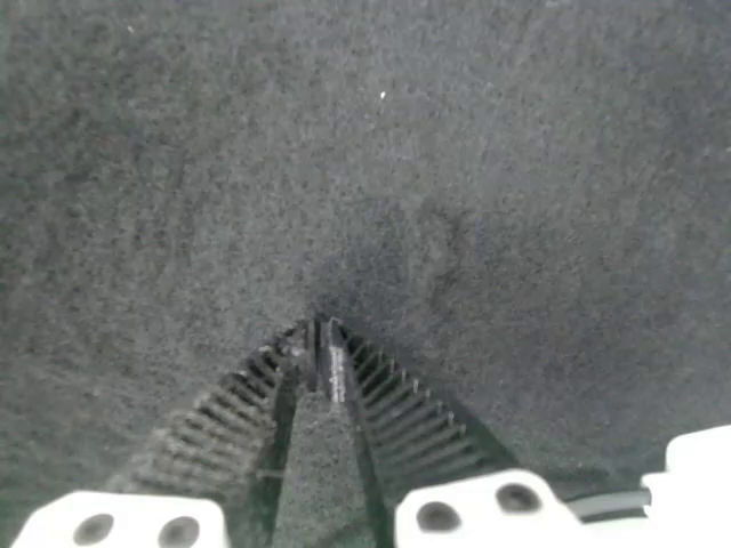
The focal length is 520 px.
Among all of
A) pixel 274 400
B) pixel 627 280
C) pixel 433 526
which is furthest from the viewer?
pixel 627 280

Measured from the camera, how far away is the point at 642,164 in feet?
0.36

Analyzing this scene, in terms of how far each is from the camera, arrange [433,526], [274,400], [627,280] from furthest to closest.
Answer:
[627,280], [274,400], [433,526]

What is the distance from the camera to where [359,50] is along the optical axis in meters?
0.10

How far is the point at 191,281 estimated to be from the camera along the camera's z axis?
0.12 m

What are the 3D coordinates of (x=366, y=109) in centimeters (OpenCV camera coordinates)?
(0.1, -3.2, 10.7)

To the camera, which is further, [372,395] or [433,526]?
[372,395]

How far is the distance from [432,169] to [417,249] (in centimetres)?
1.8

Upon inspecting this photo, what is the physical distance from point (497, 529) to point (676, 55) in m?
0.10

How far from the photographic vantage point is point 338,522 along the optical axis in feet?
0.45

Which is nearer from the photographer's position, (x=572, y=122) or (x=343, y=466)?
(x=572, y=122)

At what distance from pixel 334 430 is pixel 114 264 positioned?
0.212 ft

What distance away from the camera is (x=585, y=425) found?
130 mm

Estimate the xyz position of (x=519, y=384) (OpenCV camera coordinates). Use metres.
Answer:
(0.039, 0.029, 0.126)

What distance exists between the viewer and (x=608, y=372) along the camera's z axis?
0.13 metres

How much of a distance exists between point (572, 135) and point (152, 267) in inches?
3.76

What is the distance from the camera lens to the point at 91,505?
7.4 centimetres

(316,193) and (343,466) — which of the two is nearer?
(316,193)

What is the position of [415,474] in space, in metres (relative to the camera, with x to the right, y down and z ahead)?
(0.009, 0.033, 0.082)

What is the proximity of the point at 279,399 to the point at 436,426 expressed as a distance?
0.03m

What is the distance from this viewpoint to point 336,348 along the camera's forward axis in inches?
4.40

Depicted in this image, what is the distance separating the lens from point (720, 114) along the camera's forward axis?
10.8cm
